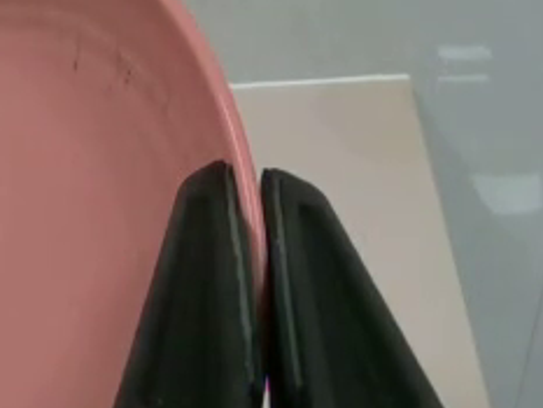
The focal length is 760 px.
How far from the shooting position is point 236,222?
0.362ft

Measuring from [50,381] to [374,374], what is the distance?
0.289 feet

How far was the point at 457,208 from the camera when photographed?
2.708ft

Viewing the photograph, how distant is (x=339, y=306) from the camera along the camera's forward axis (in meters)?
0.097

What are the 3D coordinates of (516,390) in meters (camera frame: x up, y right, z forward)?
(-0.238, 0.310, 1.011)

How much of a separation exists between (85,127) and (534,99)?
2.155ft

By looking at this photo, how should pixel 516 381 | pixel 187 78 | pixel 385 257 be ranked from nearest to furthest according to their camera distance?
pixel 187 78
pixel 385 257
pixel 516 381

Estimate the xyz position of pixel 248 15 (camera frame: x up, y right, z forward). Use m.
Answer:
(0.171, -0.022, 0.697)

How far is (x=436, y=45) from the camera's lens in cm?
71.3

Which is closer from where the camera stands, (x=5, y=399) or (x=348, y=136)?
(x=5, y=399)

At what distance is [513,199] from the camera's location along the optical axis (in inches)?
32.19

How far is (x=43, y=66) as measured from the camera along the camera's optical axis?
16.6 cm

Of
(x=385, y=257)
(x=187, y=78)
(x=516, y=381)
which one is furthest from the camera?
(x=516, y=381)

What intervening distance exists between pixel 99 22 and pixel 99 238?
4.5 centimetres

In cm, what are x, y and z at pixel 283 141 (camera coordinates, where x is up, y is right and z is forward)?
(5.8, 1.0, 71.2)

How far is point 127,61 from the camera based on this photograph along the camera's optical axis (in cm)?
15.4

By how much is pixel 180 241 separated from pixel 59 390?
64 millimetres

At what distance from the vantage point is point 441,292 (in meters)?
0.559

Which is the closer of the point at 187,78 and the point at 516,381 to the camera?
the point at 187,78

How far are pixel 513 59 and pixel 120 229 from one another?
63.8 cm

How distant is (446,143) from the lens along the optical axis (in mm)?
778

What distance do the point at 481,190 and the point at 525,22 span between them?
0.184 metres
